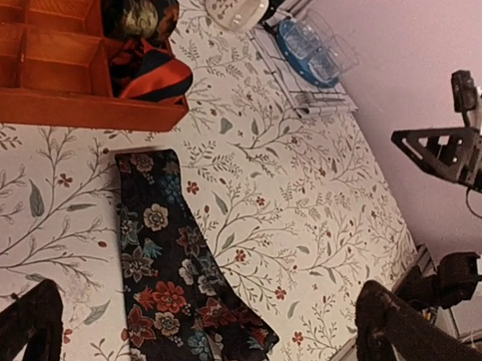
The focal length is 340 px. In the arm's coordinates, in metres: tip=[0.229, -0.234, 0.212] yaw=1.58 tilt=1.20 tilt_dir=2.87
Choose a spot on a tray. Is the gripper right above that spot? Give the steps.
Tray: at (22, 52)
Going straight down, the gripper lands at: (60, 323)
Gap right in the image ≈ -0.102 m
Gap up in the image ≈ 0.213 m
Image right, in the arm's axes = (cos(yaw), sin(yaw)) = (cos(1.58), sin(1.58)) = (-0.009, 1.000)
Image up, in the arm's axes = (-sin(yaw), cos(yaw)) = (-1.000, -0.009)
Move = gap right · image right + gap up · image up = -0.102 · (-0.009, 1.000) + 0.213 · (-1.000, -0.009) = (-0.212, -0.104) m
Target = tip + move = (0.229, -0.234) + (-0.212, -0.104) = (0.017, -0.338) m
Length of the move = √((-0.212)² + (-0.104)²) = 0.236 m
Lined up (within 0.02 m)? 0.236 ≥ 0.02, so no
